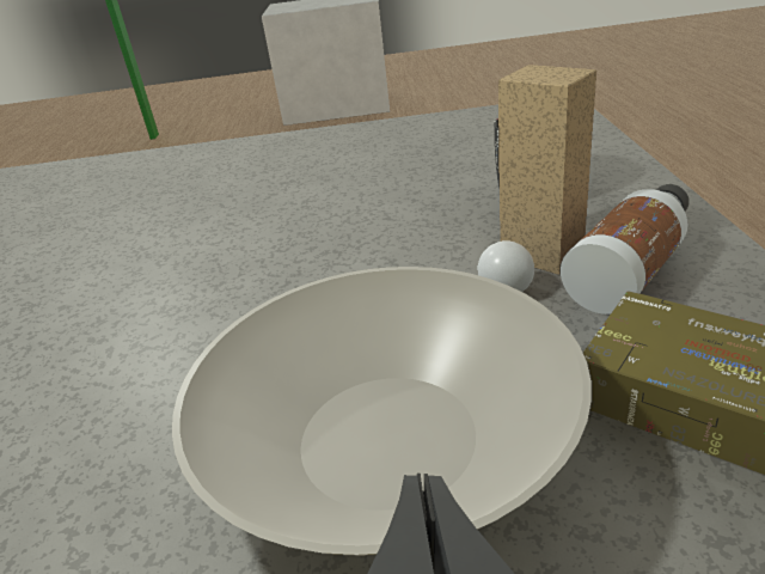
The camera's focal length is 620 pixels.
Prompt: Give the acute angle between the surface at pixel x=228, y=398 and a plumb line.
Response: 47 degrees

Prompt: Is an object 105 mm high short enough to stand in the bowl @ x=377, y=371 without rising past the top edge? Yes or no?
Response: no

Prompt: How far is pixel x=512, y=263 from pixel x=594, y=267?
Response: 57 mm

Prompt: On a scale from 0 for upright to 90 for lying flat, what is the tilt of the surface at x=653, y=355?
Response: 90 degrees

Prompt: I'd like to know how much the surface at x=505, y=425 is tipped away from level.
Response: 37 degrees

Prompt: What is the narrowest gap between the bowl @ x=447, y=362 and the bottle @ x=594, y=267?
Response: 77 mm

